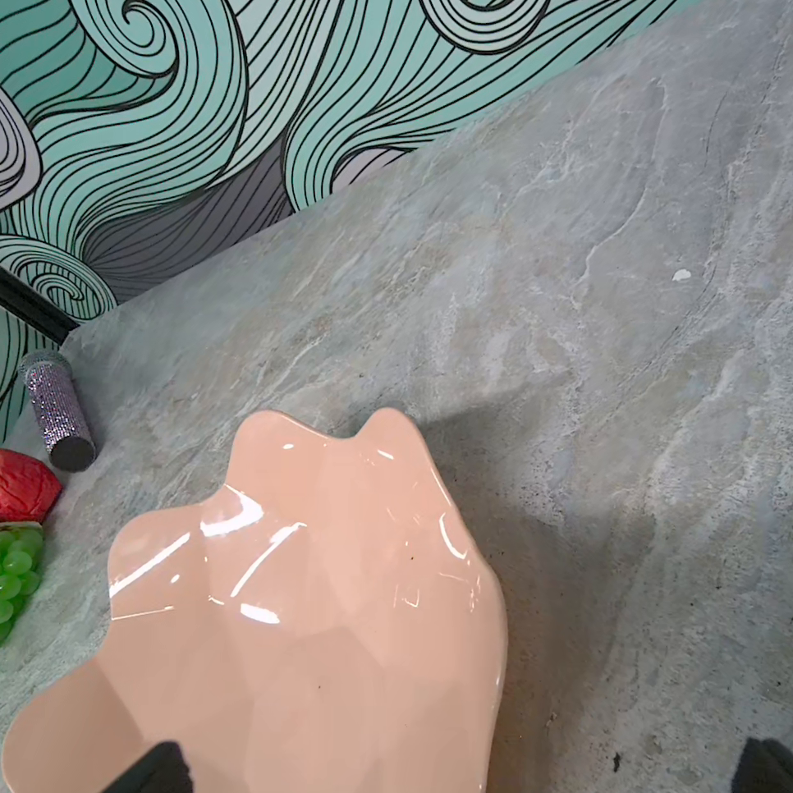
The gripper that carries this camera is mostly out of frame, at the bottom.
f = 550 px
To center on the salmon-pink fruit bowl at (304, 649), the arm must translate left.
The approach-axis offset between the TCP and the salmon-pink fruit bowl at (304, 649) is 14.6cm.
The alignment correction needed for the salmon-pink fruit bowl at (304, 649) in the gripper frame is 7.6cm left and 11.8cm down.
